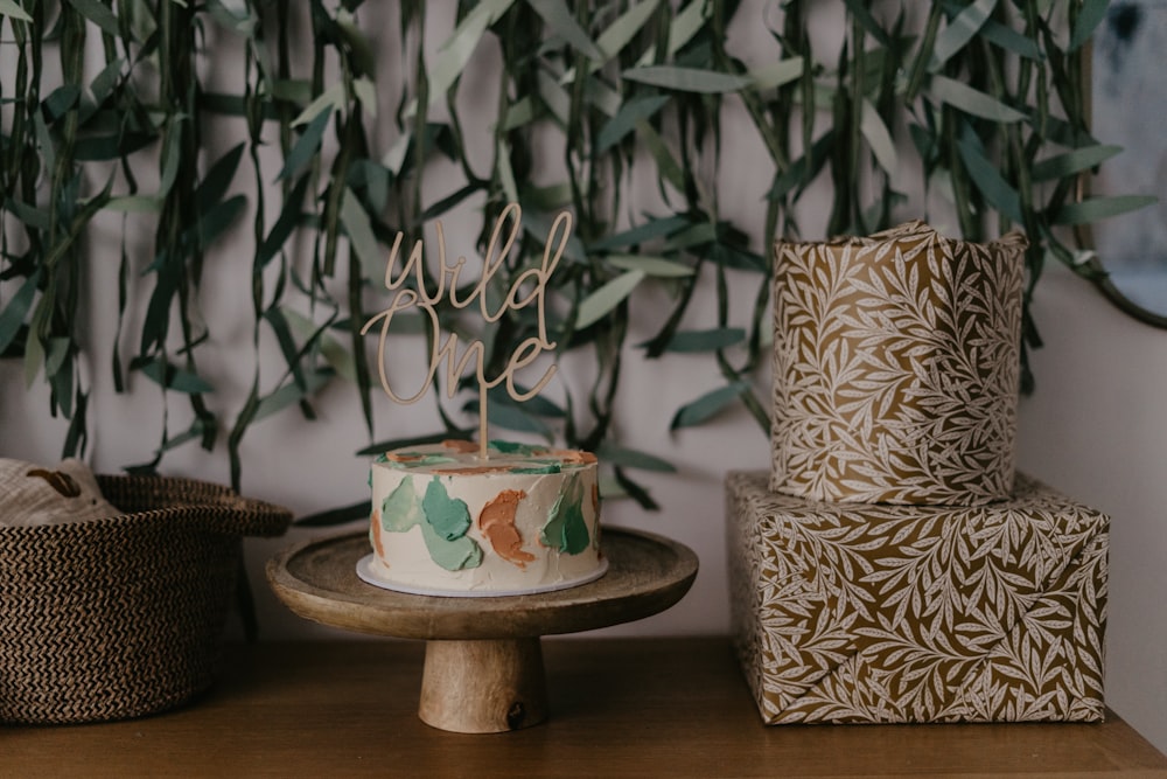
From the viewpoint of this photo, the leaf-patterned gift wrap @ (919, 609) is one hundred twelve centimetres away.
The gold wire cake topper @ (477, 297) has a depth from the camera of one hundred twenty-nine centimetres.
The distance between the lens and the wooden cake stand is one hundred four centimetres.
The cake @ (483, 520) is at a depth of one hundred eight centimetres.
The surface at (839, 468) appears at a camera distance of one hundred fifteen centimetres.
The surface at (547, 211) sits one hundred thirty-one centimetres from the camera.
